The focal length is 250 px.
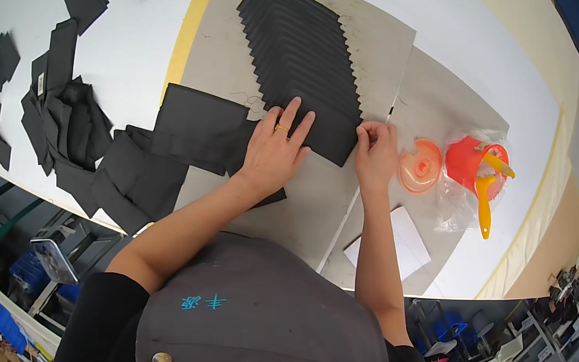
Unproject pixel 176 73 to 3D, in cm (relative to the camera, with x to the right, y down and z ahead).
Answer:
(-18.7, -18.8, 35.5)

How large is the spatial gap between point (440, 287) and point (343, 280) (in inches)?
14.37

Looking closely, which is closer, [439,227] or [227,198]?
[227,198]

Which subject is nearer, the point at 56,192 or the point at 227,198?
the point at 227,198

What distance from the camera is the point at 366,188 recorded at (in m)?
0.374

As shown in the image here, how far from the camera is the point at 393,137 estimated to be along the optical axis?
38.5 cm

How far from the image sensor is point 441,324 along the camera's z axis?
1678mm

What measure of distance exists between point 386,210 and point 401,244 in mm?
192

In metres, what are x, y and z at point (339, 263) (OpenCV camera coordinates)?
(0.112, 0.180, 0.511)

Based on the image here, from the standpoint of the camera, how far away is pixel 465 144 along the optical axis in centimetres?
39.0

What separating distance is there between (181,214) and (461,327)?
3109 millimetres

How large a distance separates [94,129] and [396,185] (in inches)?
24.27

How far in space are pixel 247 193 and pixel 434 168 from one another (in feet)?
1.253

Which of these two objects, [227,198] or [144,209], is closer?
[227,198]

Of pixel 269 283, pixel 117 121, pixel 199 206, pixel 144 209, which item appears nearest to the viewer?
pixel 269 283

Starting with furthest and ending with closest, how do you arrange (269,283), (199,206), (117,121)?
(117,121)
(199,206)
(269,283)

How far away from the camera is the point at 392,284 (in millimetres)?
338

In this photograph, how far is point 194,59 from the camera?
1.158ft

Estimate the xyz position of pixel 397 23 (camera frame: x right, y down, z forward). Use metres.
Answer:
(0.205, -0.295, 0.352)

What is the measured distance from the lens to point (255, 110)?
392mm

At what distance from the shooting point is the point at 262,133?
359 mm

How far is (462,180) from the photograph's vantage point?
36.8 cm

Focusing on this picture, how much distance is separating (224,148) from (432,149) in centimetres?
40.2
